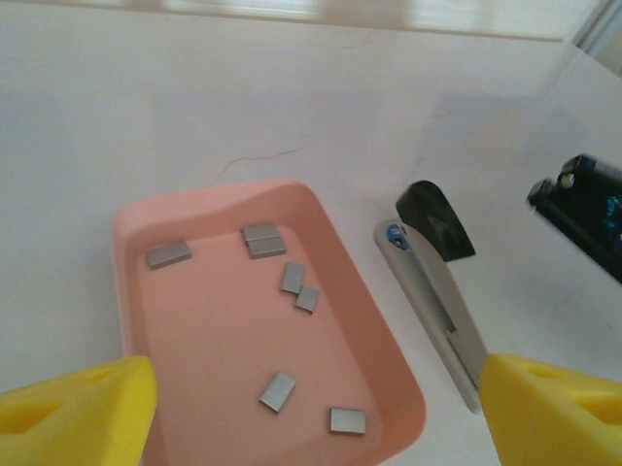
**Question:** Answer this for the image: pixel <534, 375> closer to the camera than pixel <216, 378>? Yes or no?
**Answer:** Yes.

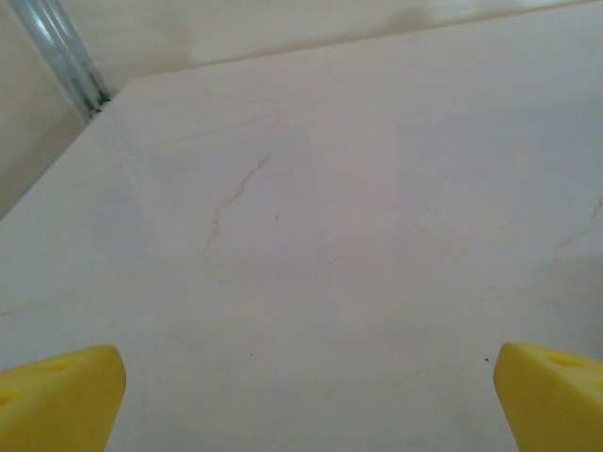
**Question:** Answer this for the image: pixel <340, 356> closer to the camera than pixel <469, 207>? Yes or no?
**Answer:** Yes.

